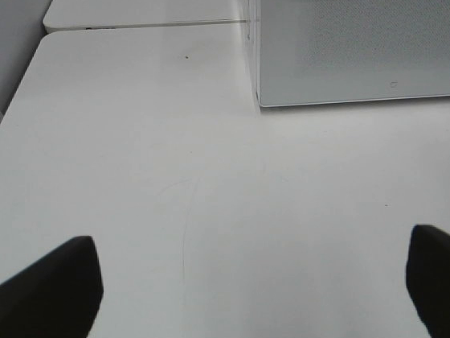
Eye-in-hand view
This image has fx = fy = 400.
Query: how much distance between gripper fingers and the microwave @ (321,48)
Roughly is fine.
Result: 41 cm
